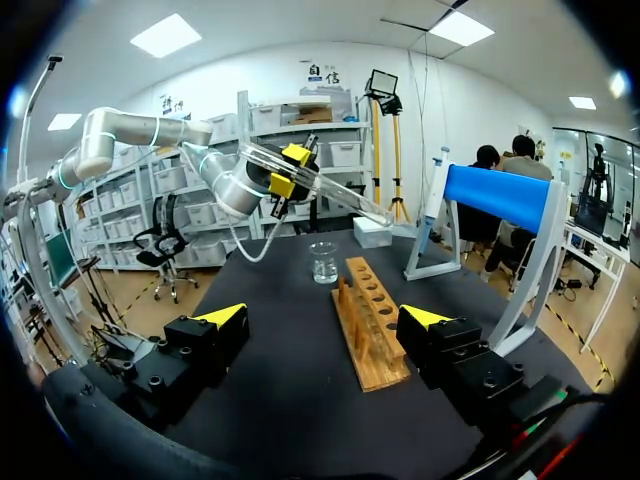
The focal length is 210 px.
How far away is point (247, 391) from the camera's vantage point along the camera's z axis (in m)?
0.224

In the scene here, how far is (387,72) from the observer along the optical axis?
1962 mm

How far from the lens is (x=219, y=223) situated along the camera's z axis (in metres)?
1.891

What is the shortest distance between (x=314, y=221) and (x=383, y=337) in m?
1.329

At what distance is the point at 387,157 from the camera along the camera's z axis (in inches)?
90.59

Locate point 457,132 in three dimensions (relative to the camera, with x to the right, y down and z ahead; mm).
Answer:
(1858, -1422, 2263)

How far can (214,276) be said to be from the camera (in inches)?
79.02

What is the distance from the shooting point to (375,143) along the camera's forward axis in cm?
169.8

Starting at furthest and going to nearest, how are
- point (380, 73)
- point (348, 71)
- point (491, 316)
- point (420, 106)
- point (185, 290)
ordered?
1. point (420, 106)
2. point (348, 71)
3. point (185, 290)
4. point (380, 73)
5. point (491, 316)

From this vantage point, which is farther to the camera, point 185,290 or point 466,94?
point 466,94

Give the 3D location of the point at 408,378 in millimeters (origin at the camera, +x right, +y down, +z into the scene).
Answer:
(118, 201, 227)

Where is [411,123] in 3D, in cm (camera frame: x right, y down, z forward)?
(108.1, -137.5, 219.9)

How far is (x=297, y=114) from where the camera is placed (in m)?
1.997

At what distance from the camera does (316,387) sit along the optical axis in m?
0.235

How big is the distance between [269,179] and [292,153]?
0.119 meters

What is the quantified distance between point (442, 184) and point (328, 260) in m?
0.290

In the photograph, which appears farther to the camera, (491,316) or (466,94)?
(466,94)

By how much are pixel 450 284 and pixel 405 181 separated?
2.268 meters

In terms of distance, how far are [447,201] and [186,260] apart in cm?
247.7

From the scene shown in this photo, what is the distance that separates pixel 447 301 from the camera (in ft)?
1.208

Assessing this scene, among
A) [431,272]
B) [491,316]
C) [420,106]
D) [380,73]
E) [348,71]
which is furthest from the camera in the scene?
[420,106]

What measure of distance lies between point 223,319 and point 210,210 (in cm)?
209.2

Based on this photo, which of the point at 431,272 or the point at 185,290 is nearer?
the point at 431,272
